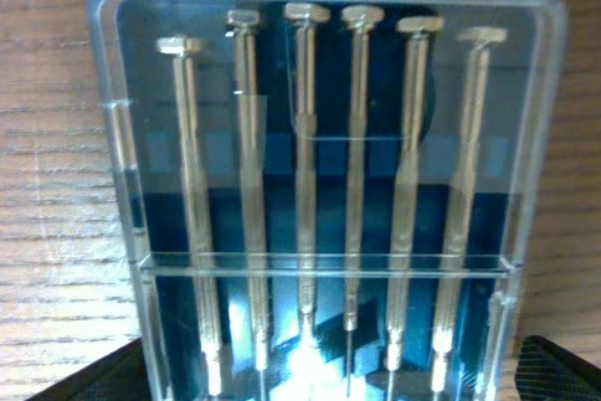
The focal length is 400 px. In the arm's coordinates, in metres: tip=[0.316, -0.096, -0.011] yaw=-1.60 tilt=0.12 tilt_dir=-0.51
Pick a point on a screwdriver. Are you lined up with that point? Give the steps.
Screwdriver: at (478, 36)
Spot straight below the gripper: (337, 369)
Offset right in the picture ≈ 0.023 m
Offset up in the picture ≈ 0.072 m
Picture right, in the arm's axes = (cos(yaw), sin(yaw)) = (cos(-1.60), sin(-1.60)) = (-0.029, -1.000)
Picture up, in the arm's axes = (-sin(yaw), cos(yaw)) = (1.000, -0.029)
Move = offset right × picture right + offset up × picture up = 0.023 × (-0.029, -1.000) + 0.072 × (1.000, -0.029) = (0.071, -0.025) m
Goal = tip + move = (0.316, -0.096) + (0.071, -0.025) = (0.387, -0.121) m
Distance to move = √(0.071² + (-0.025)²) = 0.075 m
Lined up (within 0.02 m)? 0.075 ≥ 0.02, so no
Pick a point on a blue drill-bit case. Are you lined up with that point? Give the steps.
Blue drill-bit case: at (131, 22)
Spot straight below the gripper: (337, 369)
Offset right in the picture ≈ -0.035 m
Offset up in the picture ≈ 0.073 m
Picture right, in the arm's axes = (cos(yaw), sin(yaw)) = (cos(-1.60), sin(-1.60)) = (-0.029, -1.000)
Picture up, in the arm's axes = (-sin(yaw), cos(yaw)) = (1.000, -0.029)
Move = offset right × picture right + offset up × picture up = -0.035 × (-0.029, -1.000) + 0.073 × (1.000, -0.029) = (0.074, 0.033) m
Goal = tip + move = (0.316, -0.096) + (0.074, 0.033) = (0.390, -0.063) m
Distance to move = √(0.074² + 0.033²) = 0.081 m
Lined up (within 0.02 m)? 0.081 ≥ 0.02, so no
